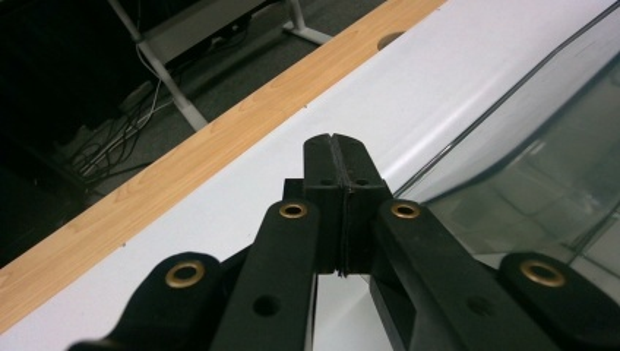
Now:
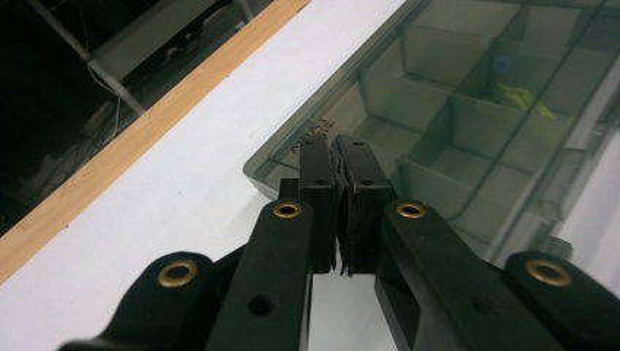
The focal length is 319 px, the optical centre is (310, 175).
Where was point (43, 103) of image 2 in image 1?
[88, 74]
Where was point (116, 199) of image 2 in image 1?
[177, 225]
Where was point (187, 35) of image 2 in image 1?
[234, 27]
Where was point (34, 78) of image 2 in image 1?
[84, 49]
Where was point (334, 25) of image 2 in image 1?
[427, 69]
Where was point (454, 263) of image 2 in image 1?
on the gripper
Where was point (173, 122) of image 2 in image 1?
[238, 142]
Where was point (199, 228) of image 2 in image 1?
hidden
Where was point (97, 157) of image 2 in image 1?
[154, 165]
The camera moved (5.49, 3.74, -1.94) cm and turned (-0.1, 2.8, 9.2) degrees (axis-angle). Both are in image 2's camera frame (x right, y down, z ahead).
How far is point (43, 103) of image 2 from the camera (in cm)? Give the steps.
Same point in image 1: (88, 74)
Lens distortion: small
Without the rotation = (88, 74) rotated by (0.1, -2.8, -9.2) degrees = (50, 109)
Shift in x = 50 − 43 = 7 px, too small to triangulate
Depth by eye ≈ 155.9 cm
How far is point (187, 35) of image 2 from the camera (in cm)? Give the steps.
Same point in image 1: (234, 27)
Lens distortion: small
Without the rotation = (234, 27) rotated by (0.1, -2.8, -9.2) degrees = (194, 40)
Shift in x = 194 − 187 = 7 px, too small to triangulate
Depth by eye ≈ 195.5 cm
